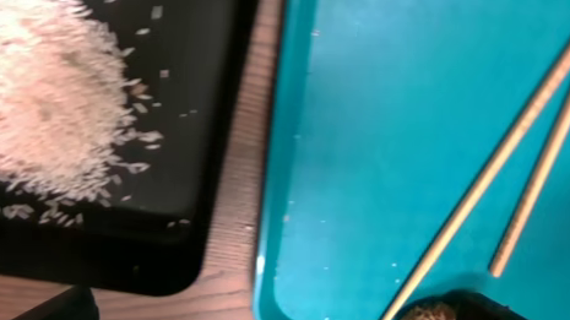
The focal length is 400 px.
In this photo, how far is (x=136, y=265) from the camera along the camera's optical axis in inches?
9.12

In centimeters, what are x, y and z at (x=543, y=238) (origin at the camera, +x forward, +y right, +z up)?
(28.0, 18.2, -5.5)

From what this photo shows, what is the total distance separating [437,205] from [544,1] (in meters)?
0.13

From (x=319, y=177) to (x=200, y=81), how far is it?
0.294 feet

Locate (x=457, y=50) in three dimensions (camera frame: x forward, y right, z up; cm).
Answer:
(22.7, 9.8, 6.2)

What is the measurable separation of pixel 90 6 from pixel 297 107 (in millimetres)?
118

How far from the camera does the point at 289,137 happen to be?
22.9cm

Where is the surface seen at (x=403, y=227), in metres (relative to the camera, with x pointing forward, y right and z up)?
(0.264, 0.079, -0.045)

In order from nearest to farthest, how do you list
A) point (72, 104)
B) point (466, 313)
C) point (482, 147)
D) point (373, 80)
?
1. point (466, 313)
2. point (72, 104)
3. point (373, 80)
4. point (482, 147)

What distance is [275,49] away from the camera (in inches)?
8.57

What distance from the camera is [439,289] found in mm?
286

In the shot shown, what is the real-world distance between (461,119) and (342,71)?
8.0 cm

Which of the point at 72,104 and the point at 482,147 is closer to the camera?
the point at 72,104

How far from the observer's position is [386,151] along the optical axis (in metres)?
0.24

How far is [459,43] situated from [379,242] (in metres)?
0.13

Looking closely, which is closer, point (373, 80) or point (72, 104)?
point (72, 104)

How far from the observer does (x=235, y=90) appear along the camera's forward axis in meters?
0.22

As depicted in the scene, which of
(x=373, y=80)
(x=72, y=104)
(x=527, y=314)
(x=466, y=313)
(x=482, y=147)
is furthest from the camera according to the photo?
(x=527, y=314)

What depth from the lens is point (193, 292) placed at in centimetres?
26.8

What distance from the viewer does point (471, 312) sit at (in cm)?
8.9

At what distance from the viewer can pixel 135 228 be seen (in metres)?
0.24

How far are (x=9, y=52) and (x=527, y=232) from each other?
1.089 feet

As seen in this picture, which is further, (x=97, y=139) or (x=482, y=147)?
(x=482, y=147)
